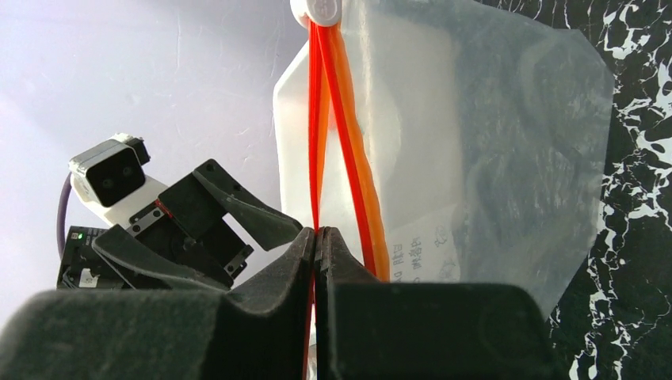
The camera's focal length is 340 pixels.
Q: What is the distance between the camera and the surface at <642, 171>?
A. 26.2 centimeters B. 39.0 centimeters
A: A
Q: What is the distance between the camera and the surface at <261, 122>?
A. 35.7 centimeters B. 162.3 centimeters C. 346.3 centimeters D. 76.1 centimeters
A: D
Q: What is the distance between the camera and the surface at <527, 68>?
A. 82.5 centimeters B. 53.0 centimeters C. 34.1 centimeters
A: C
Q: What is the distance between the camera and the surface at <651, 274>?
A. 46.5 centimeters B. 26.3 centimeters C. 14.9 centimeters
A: B
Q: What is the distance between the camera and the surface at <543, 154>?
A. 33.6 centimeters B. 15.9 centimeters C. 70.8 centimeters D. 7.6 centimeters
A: A
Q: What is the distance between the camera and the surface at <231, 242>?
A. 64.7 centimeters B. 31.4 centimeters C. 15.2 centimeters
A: B
